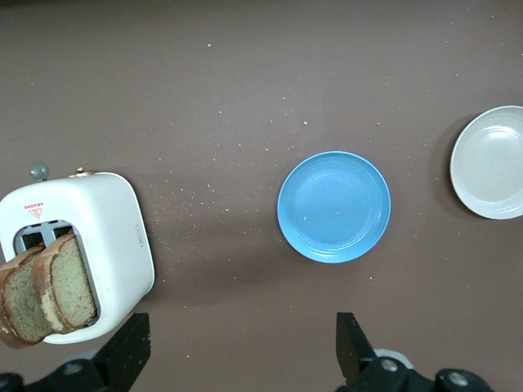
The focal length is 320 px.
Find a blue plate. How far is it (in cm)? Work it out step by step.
Position in the image: (335, 196)
Opposite edges: (277, 207), (390, 207)
Size in pixels = 390 - 277 = 113 px
Actual size ≈ 19.7 cm
Depth = focal length · actual size / size in pixels = 320 · 19.7 / 113 = 55.8 cm
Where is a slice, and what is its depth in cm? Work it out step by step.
Position in the image: (60, 282)
Opposite edges: (49, 246), (74, 329)
Size in pixels = √((74 - 49)² + (329 - 246)²) = 87 px
Actual size ≈ 10.2 cm
Depth = focal length · actual size / size in pixels = 320 · 10.2 / 87 = 37.5 cm
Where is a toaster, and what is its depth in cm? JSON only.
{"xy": [91, 203], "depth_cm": 41.6}
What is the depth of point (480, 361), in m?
0.624
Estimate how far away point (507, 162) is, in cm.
55.9
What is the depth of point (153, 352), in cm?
60.2
